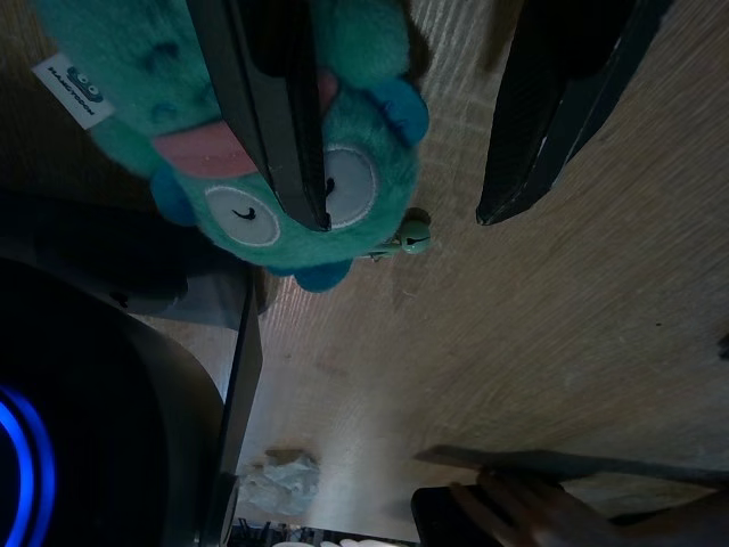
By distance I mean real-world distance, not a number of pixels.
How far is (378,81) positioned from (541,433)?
1.017 feet

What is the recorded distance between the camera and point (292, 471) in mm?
448

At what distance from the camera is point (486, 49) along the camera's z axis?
0.402ft

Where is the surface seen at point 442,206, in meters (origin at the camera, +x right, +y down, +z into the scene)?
(0.028, -0.029, 0.170)

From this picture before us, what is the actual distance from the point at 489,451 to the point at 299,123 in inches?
14.44

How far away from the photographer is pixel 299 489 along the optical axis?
483 millimetres

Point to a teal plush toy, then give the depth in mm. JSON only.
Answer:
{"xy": [293, 242], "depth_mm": 131}

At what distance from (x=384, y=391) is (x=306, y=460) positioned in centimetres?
17.8

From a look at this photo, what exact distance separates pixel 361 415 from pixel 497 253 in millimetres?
194

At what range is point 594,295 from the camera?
0.671 ft

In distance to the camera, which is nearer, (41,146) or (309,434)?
(41,146)

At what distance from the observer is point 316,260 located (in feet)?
0.463

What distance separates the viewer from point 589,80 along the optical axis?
0.219ft

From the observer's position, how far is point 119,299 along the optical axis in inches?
7.26

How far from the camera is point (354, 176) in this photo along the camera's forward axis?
0.118 meters

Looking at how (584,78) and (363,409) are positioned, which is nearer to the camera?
(584,78)

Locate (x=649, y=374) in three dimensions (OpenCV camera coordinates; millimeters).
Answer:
(159, 51, 257)

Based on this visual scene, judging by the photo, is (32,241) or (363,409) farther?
(363,409)
